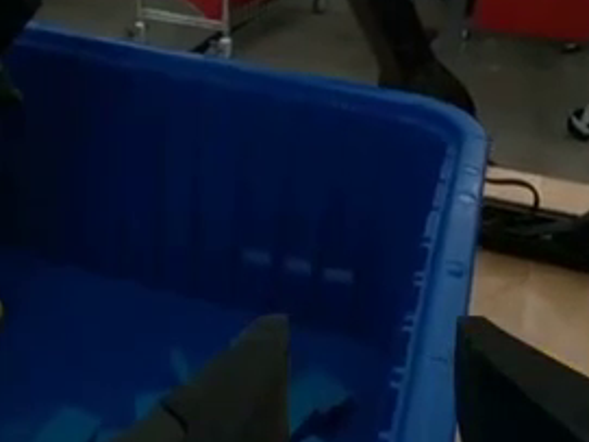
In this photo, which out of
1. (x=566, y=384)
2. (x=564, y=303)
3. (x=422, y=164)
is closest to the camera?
(x=566, y=384)

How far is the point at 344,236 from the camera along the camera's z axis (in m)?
0.45

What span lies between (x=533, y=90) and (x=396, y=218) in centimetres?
284.9

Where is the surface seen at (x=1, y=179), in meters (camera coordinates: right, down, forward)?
(-0.208, -0.029, 0.503)

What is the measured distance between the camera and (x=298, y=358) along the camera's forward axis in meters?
0.47

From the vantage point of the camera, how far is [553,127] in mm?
2728

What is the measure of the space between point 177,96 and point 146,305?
0.508 ft

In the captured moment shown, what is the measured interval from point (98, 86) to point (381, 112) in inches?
7.06

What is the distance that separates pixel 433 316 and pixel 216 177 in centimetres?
23.0

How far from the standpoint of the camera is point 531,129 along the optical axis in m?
2.70

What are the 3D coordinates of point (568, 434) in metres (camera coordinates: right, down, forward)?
(0.027, 0.021, 0.069)

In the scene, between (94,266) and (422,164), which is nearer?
(422,164)

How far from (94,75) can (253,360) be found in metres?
0.39

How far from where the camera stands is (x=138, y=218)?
1.596ft

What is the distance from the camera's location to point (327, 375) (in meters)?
0.46

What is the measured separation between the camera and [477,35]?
3.65m

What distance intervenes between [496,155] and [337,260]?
7.106ft

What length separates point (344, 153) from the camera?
1.387ft

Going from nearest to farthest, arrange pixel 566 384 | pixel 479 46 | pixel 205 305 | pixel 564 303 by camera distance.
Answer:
1. pixel 566 384
2. pixel 205 305
3. pixel 564 303
4. pixel 479 46

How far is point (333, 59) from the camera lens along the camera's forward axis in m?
3.13

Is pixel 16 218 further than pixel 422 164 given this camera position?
Yes

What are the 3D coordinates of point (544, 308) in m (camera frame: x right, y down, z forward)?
(0.218, 0.076, 0.605)
